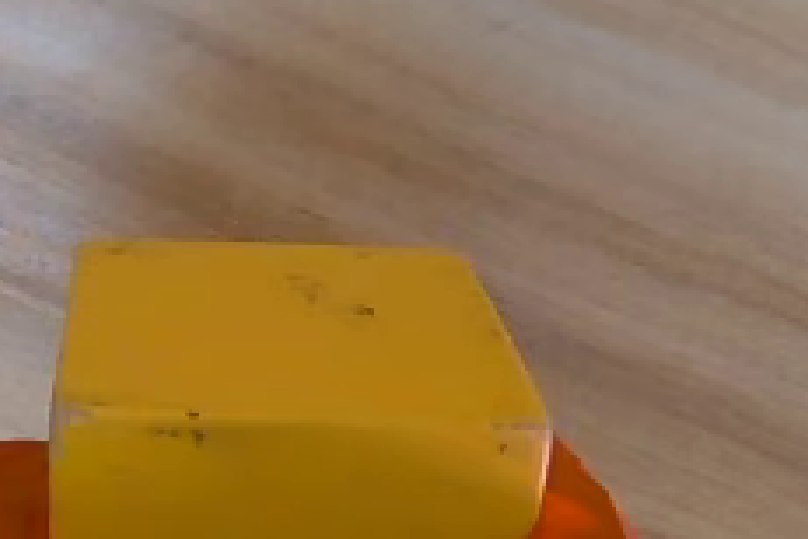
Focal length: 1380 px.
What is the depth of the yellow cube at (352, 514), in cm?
11.8
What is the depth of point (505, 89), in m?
0.184
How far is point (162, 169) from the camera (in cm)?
18.9
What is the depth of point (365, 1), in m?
0.180
